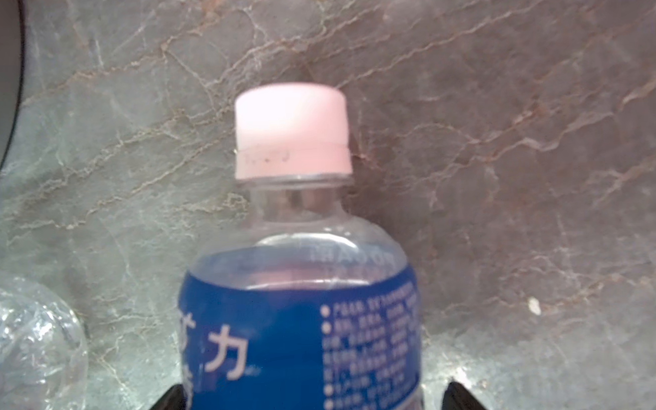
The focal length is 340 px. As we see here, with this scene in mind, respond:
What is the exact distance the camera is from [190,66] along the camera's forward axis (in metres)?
0.125

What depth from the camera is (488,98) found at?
0.402 feet

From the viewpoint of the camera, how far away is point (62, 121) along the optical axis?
0.416 feet

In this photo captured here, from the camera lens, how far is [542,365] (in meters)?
0.126

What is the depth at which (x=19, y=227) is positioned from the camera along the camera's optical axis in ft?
0.424

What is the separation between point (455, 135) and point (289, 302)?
8.8 centimetres

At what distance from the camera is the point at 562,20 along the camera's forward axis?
0.121m

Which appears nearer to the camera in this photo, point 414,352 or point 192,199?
point 414,352

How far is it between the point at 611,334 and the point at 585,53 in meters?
0.093

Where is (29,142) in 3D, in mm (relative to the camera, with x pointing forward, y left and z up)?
(127, 118, 23)

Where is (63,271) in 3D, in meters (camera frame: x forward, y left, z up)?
(0.130, 0.106, -0.025)

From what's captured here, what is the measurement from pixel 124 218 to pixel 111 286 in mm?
26

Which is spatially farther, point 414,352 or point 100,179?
point 100,179

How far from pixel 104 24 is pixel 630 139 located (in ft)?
0.634

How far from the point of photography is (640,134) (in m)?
0.122

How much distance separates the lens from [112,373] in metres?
0.131

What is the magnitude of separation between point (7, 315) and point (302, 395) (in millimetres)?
106

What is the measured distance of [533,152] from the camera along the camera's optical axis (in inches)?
4.84

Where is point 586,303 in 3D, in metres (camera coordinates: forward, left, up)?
(0.125, -0.092, -0.033)

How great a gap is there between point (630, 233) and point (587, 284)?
0.022 metres

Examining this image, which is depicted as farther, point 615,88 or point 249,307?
point 615,88
